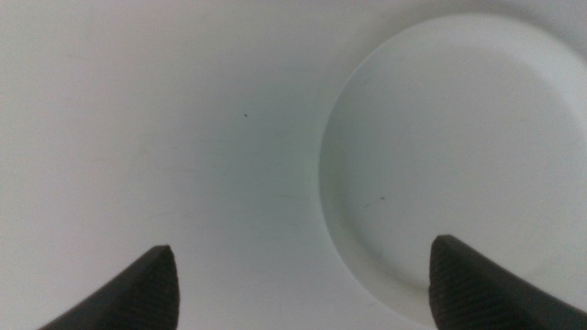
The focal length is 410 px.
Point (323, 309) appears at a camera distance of 25.6 cm.
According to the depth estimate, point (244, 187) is 25.4 cm from the camera.
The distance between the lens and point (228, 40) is 25.3 cm.
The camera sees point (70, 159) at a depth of 25.0 cm.
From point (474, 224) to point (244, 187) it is 14.2 cm.
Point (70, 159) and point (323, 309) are 17.8 cm apart.
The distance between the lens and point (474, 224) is 25.5 cm.
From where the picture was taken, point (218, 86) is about 25.3 cm away.
